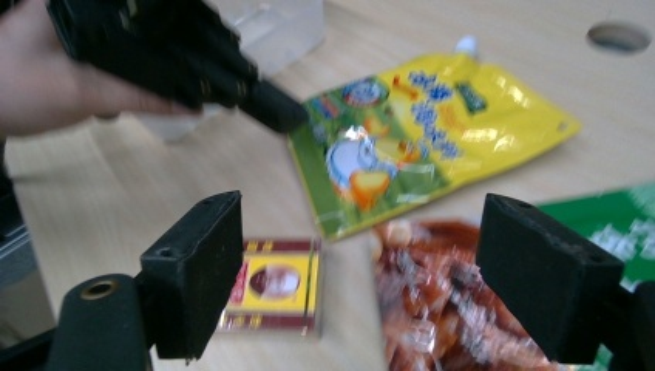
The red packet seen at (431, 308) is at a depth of 20.0 cm.
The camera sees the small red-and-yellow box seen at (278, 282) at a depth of 20.9 cm.
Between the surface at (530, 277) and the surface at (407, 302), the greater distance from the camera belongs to the surface at (407, 302).
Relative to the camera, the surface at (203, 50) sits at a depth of 19.5 cm.
